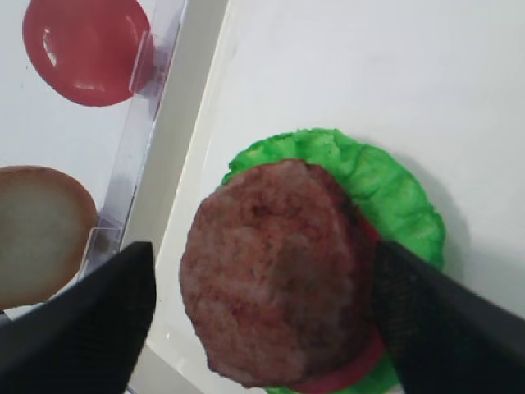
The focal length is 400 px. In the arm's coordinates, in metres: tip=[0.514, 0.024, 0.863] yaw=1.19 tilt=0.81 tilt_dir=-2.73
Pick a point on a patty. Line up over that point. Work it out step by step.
Patty: at (271, 280)
Where the gripper would land: (313, 263)
Offset right in the picture ~ -0.019 m
Offset up in the picture ~ -0.007 m
Picture right, in the arm's axes = (cos(yaw), sin(yaw)) = (cos(1.19), sin(1.19)) = (0.372, 0.928)
Picture up, in the arm's axes = (-sin(yaw), cos(yaw)) = (-0.928, 0.372)
Move = offset right * picture right + offset up * picture up = -0.019 * (0.372, 0.928) + (-0.007) * (-0.928, 0.372) = (-0.001, -0.020) m
New position = tip + move = (0.514, 0.024) + (-0.001, -0.020) = (0.513, 0.004) m
Distance to move = sqrt((-0.001)**2 + (-0.020)**2) = 0.02002 m
Lined up already (within 0.02 m)? 0.02002 >= 0.02, so no
